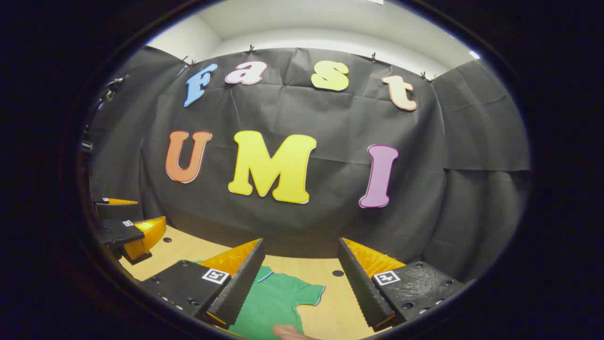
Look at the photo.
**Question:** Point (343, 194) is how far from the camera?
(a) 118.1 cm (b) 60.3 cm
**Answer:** b

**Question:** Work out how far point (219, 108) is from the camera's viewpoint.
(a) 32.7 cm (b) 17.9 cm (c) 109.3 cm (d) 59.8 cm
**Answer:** d

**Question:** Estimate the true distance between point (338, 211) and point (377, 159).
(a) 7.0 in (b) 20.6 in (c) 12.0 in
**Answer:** c

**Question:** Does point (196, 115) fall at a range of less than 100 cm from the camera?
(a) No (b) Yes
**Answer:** b

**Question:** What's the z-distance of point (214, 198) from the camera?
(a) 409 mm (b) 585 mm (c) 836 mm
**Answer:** b

